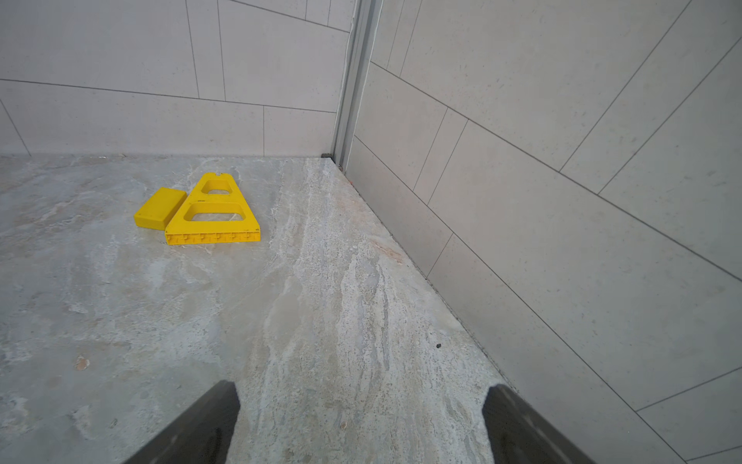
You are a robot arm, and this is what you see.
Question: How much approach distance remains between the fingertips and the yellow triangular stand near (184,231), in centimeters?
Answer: 20.4 centimeters.

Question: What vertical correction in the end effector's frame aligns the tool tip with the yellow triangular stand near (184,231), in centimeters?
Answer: Down: 3.2 centimeters.

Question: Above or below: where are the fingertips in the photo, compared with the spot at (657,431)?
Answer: Above.

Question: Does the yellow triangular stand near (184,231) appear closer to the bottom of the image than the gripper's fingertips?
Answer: No.

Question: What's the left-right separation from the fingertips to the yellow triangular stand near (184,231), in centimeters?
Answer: Left: 20.2 centimeters.

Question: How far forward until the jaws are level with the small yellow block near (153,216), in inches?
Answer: 8.5 inches.

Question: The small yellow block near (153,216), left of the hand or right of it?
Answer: Left.

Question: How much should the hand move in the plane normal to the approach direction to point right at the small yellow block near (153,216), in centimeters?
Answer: Left: 24.2 centimeters, down: 2.0 centimeters.

